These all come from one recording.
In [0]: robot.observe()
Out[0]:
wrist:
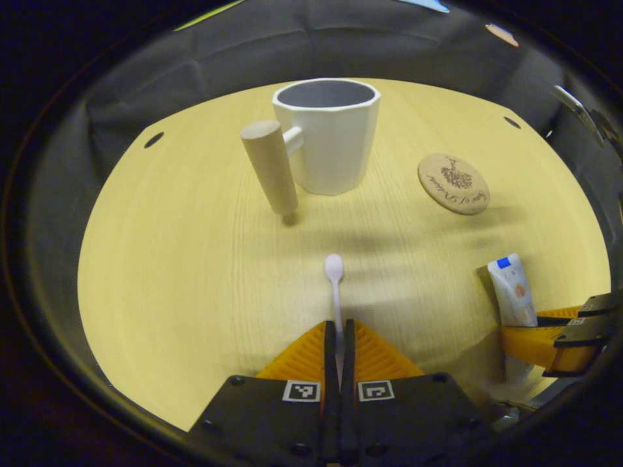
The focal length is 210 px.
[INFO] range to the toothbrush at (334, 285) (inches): 6.1
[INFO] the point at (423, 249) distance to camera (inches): 6.5
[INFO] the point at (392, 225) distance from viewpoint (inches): 7.0
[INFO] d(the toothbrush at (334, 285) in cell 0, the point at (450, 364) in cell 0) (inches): 5.4
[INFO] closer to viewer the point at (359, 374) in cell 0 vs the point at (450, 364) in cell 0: point at (359, 374) in cell 0
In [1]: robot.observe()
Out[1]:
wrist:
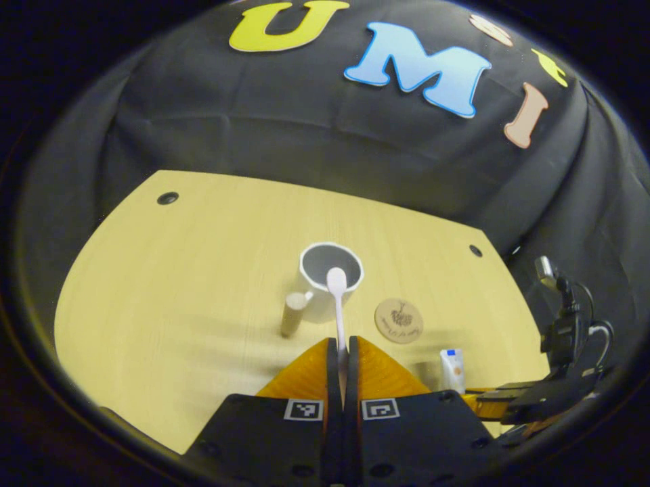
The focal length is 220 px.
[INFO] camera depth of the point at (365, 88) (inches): 15.1
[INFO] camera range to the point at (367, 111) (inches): 16.7
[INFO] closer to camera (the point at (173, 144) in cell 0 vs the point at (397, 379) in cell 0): point at (397, 379) in cell 0
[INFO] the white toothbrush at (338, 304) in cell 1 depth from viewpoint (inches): 6.2
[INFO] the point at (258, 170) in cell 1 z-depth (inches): 21.8
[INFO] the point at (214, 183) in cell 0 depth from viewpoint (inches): 8.9
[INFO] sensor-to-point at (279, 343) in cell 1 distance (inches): 10.2
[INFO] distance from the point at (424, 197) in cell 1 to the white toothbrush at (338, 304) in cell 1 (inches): 21.2
